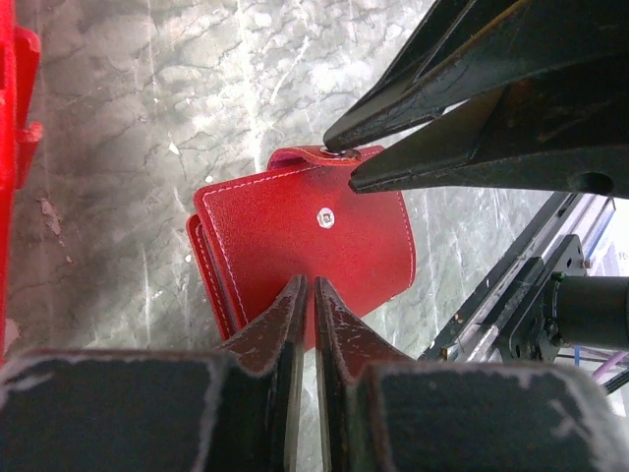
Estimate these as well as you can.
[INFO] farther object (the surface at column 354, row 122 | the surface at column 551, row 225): the surface at column 551, row 225
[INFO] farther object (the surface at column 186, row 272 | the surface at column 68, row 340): the surface at column 186, row 272
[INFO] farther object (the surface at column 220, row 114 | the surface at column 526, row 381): the surface at column 220, row 114
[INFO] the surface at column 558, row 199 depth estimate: 42.8 centimeters
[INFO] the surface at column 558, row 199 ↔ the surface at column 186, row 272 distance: 43.2 centimeters
